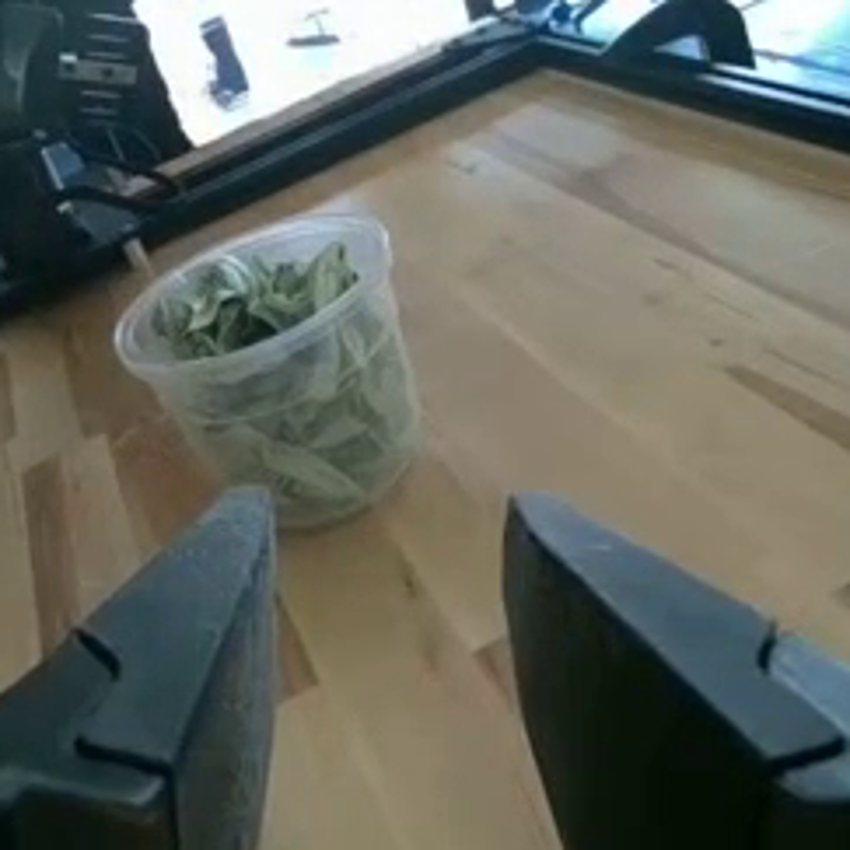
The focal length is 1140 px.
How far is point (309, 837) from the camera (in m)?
0.301
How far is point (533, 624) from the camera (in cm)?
9.4
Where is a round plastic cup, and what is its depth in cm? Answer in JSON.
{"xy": [295, 407], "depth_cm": 38.3}
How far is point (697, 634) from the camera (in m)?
0.075
